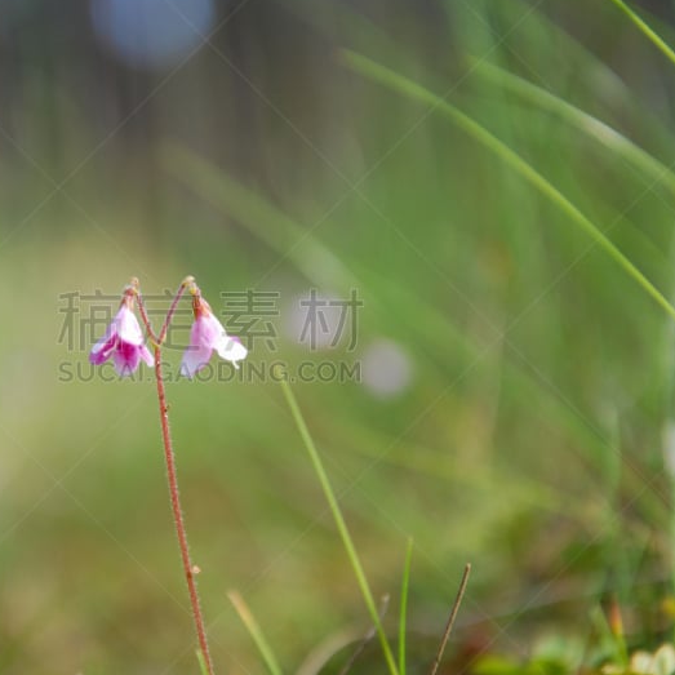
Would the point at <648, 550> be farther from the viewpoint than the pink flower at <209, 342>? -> yes
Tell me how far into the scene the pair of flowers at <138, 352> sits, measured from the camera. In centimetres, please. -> 15.1cm
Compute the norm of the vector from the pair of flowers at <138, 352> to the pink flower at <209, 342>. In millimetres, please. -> 11mm
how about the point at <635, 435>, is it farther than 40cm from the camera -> no
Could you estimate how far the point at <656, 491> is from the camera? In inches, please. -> 6.8in
